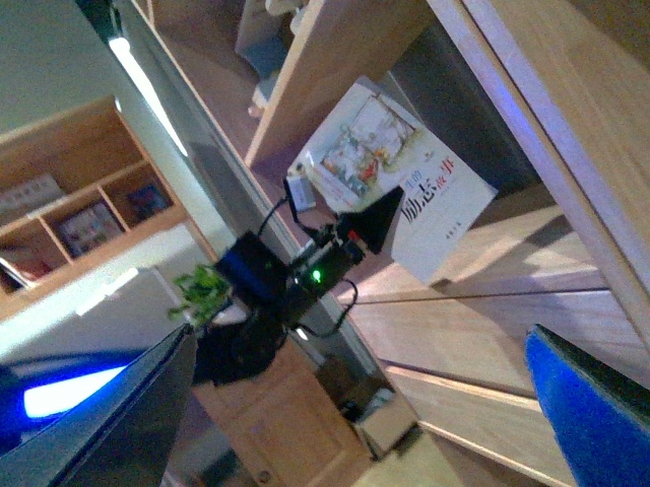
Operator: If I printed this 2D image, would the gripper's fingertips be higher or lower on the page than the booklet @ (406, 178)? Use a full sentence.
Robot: In the 2D image, the gripper's fingertips appear lower than the booklet @ (406, 178).
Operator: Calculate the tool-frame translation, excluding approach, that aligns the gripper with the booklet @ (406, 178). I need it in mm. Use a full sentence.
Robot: The in-plane displacement from the gripper axis to the booklet @ (406, 178) amounts to 83 mm to the right and 92 mm down.
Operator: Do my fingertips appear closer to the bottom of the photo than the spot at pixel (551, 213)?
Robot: Yes.
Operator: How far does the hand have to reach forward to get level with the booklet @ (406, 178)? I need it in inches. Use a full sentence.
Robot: Along where the gripper points, the separation between its tips and the booklet @ (406, 178) is 14.3 in.
